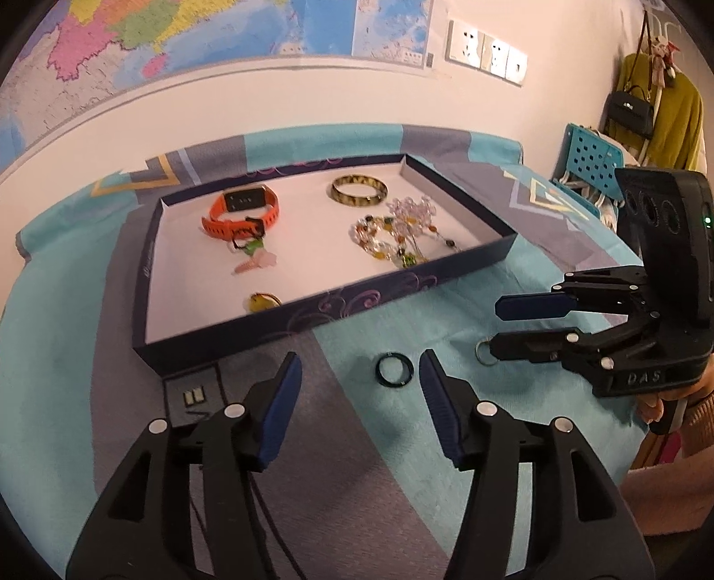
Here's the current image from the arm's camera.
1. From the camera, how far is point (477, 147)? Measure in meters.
~0.484 m
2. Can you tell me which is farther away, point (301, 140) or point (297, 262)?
point (301, 140)
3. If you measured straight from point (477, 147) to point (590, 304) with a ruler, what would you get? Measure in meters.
~0.466 m
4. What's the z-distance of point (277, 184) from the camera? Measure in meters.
~0.272 m
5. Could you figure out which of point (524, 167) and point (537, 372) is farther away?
point (524, 167)
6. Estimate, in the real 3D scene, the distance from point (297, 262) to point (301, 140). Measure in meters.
~0.237 m
